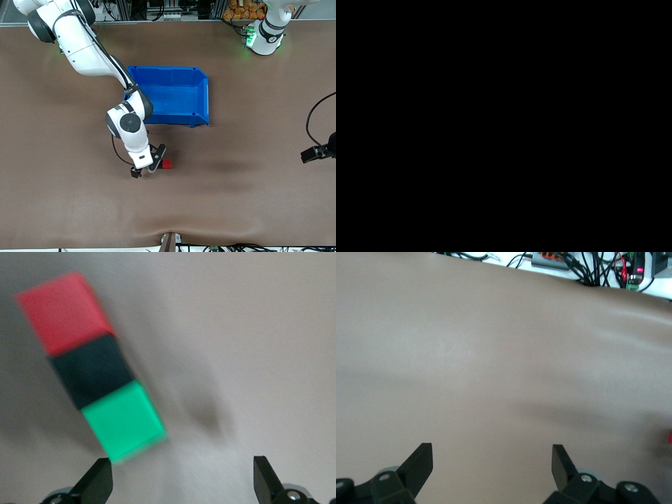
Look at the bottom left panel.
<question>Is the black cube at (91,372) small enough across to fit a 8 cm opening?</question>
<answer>Yes</answer>
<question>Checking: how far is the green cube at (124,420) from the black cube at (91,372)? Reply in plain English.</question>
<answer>Measured point to point, the green cube at (124,420) and the black cube at (91,372) are 3.2 cm apart.</answer>
